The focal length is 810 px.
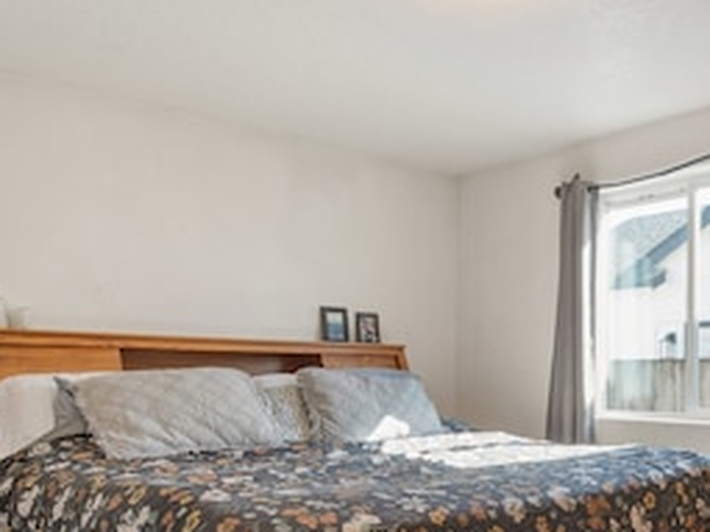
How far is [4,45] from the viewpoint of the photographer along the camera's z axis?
11.6 feet

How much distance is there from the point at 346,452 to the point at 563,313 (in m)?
1.51

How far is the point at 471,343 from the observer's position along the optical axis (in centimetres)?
478

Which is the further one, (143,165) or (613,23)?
(143,165)

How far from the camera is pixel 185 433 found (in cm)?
316

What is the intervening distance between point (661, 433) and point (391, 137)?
203cm

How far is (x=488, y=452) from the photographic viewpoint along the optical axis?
2930mm

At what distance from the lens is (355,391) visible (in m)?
3.58

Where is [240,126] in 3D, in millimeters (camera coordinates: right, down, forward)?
(-499, -655, 4321)

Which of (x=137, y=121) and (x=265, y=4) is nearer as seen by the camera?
(x=265, y=4)

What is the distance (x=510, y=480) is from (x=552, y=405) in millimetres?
1822

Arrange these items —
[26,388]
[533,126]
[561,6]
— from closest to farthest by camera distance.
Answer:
[561,6]
[26,388]
[533,126]

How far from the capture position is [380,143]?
4.44 meters

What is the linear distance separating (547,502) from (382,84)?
6.75ft

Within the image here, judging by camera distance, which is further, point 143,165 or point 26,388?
point 143,165

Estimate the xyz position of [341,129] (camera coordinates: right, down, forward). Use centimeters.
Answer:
(-3, -66, 427)

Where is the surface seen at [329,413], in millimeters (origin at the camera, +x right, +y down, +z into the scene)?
(-86, 627, 3481)

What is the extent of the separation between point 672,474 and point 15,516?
206 cm

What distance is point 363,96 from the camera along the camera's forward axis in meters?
3.74

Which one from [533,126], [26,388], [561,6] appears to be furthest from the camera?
[533,126]

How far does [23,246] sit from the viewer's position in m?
3.77

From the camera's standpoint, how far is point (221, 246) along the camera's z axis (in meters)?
4.20

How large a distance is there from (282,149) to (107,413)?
178cm
